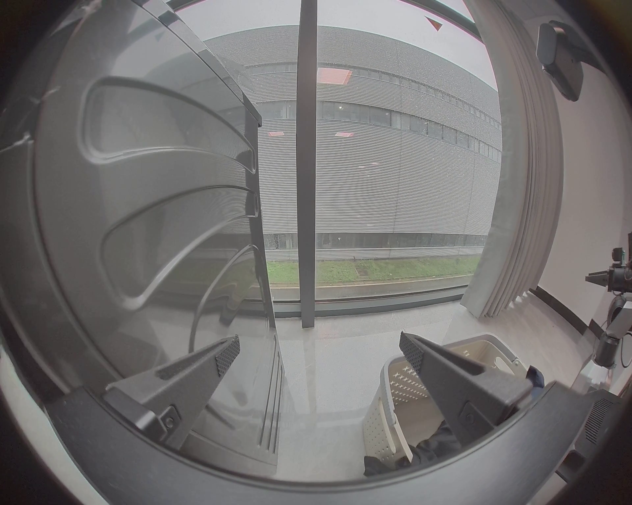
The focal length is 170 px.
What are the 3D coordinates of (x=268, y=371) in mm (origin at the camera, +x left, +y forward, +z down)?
(112, 347, 280)

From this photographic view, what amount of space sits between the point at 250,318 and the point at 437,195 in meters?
0.997

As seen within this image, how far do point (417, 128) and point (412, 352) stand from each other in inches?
37.61

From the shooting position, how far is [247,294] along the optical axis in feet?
0.868

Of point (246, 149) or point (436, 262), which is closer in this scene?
point (246, 149)

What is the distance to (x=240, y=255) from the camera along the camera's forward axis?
0.242 metres

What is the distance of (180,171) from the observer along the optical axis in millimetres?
106

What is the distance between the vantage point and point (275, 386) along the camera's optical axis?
1.311ft

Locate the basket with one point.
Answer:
(378, 415)

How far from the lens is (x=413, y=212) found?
2.623 feet

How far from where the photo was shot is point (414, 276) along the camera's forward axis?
0.955 m

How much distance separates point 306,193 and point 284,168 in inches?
7.00

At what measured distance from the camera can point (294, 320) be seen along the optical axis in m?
0.870

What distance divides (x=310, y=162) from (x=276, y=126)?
246mm

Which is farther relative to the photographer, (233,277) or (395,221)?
(395,221)

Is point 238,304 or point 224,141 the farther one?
point 238,304

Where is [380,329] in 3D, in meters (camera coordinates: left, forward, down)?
(-0.332, 0.801, 0.395)

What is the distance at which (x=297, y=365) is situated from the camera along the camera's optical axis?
62.4 cm
